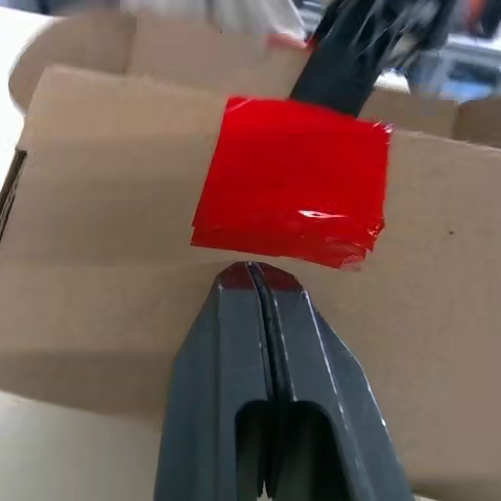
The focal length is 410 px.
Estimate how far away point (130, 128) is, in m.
0.112
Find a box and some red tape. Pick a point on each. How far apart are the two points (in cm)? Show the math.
Box: at (89, 284), depth ~ 10.4 cm
Red tape: at (295, 183), depth ~ 10.3 cm
Gap across the image ~ 5.8 cm
Depth gap = 10.4 - 10.3 = 0.1 cm
Total distance = sqrt(gap across the image**2 + depth gap**2) = sqrt(5.8**2 + 0.1**2) = 5.8 cm
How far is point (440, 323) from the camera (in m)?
0.101
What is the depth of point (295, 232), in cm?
10.2
